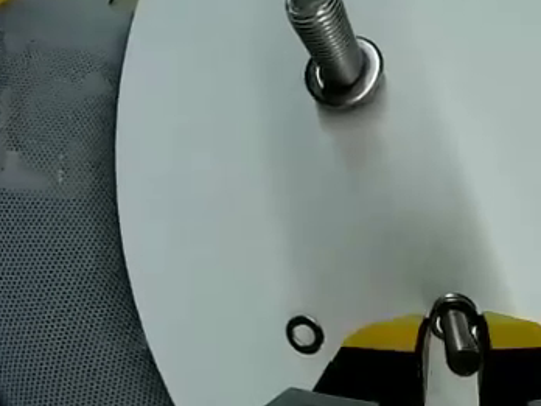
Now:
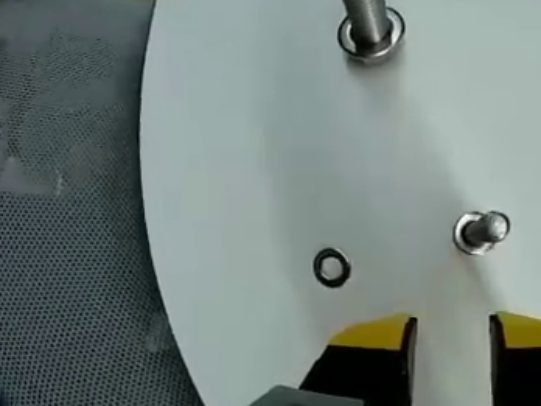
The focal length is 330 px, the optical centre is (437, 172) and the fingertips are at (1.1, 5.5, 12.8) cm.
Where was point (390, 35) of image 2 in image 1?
[365, 76]
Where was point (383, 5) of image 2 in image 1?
[353, 42]
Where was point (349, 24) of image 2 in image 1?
[316, 65]
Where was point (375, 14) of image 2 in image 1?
[344, 55]
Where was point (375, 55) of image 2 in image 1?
[347, 102]
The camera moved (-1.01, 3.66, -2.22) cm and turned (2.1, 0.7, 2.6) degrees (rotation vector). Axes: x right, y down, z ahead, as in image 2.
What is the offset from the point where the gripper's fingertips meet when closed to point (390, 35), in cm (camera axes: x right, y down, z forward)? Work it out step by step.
In image 1: (365, 76)
Lens distortion: too large to triangulate
Estimated depth ≈ 16.2 cm
Right of the camera ≈ -2.4 cm
Down from the camera ≈ -7.3 cm
From the fingertips = (right, down, depth) − fingertips = (-2.4, -7.3, 16.2) − (1.1, 5.5, 12.8) = (-3.5, -12.8, 3.4) cm
Between the fingers? no
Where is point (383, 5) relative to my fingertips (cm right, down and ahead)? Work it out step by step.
In image 1: (353, 42)
Lens distortion: too large to triangulate
Estimated depth ≈ 14.2 cm
Right of the camera ≈ -2.6 cm
Down from the camera ≈ -8.0 cm
From the fingertips = (right, down, depth) − fingertips = (-2.6, -8.0, 14.2) − (1.1, 5.5, 12.8) = (-3.7, -13.5, 1.4) cm
Between the fingers? no
